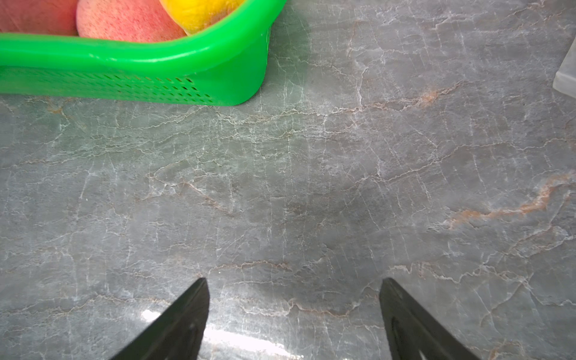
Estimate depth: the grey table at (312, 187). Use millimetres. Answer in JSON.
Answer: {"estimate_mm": 172}
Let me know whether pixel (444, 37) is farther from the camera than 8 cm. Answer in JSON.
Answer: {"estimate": true}
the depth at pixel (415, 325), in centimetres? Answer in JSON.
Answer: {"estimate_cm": 7}
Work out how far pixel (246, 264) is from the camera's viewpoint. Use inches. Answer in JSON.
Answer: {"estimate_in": 6}
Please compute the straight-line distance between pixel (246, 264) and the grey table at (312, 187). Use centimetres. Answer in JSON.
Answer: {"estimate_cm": 8}
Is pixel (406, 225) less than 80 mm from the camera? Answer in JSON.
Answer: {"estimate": false}
